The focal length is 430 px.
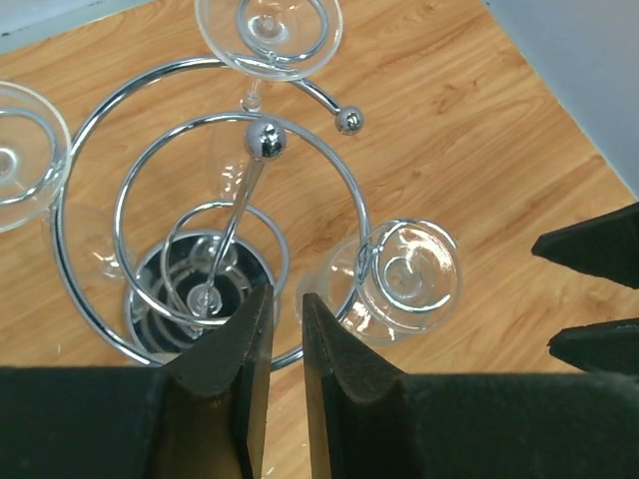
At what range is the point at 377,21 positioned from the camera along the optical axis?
56.5 cm

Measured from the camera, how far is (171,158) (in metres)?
0.44

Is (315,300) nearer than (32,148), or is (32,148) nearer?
(315,300)

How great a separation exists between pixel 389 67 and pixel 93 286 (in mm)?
429

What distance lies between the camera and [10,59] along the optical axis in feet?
1.37

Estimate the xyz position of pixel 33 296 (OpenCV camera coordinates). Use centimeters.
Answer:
(-25.8, 5.2, 36.7)

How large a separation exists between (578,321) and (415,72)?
360 millimetres

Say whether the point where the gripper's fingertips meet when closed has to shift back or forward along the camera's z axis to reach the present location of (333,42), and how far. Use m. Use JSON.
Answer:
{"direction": "forward", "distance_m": 0.058}

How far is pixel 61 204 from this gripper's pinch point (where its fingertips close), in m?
0.11

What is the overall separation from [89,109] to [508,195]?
0.49m

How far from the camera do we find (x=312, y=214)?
18.37 inches

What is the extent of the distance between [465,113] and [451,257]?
403 mm

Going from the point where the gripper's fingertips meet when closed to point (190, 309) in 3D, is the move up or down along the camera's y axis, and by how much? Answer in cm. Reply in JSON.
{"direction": "down", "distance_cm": 4.4}

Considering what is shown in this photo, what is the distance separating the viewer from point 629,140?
2.097ft

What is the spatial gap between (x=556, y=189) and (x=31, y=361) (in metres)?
0.62

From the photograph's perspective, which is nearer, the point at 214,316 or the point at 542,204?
the point at 214,316

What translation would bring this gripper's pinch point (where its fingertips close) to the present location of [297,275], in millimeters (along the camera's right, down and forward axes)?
(-12, 17, 294)

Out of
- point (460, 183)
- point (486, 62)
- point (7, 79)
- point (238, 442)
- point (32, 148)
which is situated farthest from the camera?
point (486, 62)

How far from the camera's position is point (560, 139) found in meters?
0.60

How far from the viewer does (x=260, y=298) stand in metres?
0.13

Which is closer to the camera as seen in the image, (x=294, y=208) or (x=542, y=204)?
(x=294, y=208)

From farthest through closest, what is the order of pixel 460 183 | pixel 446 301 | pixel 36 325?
pixel 460 183 > pixel 36 325 > pixel 446 301

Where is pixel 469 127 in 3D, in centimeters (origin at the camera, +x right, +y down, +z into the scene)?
(18.8, -14.2, 55.9)

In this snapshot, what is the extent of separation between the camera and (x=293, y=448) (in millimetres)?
396

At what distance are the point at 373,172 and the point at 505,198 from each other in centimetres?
17.2

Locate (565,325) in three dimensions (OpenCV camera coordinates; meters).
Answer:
(0.284, 0.100, 0.517)

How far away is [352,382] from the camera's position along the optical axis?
73mm
